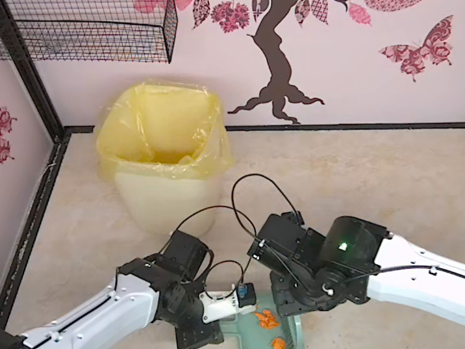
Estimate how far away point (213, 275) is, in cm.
97.0
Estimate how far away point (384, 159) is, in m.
1.17
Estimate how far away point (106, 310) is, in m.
0.54
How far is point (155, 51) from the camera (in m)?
0.88
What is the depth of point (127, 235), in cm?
103.1
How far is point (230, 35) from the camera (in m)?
1.07
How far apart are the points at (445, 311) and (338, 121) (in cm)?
82.7
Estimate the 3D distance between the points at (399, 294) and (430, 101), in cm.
84.9
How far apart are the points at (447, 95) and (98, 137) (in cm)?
86.4
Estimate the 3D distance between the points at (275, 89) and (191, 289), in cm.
58.3
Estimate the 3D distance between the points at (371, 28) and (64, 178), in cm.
80.3
